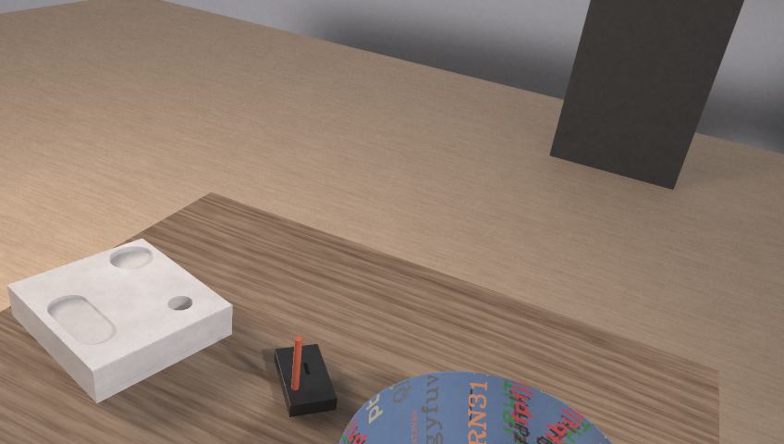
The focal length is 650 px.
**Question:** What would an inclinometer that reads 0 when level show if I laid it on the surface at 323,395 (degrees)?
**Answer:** 1 degree

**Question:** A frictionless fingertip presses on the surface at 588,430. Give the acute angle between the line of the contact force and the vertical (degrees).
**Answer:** 75 degrees

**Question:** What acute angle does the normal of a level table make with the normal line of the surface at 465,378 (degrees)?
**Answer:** 76 degrees

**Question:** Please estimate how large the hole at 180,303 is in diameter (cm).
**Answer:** 2.6 cm

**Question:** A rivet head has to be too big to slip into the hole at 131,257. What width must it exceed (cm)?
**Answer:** 4.8 cm

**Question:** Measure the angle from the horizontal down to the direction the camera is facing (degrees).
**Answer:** 29 degrees

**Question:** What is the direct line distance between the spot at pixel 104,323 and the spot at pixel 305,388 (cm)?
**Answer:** 21.4 cm

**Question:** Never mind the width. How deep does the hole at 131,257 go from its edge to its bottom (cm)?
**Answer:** 0.7 cm

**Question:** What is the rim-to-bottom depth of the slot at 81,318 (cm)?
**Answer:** 0.5 cm

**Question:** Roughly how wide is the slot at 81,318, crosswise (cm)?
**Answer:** 3.9 cm

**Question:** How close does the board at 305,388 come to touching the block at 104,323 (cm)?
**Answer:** 6.2 cm

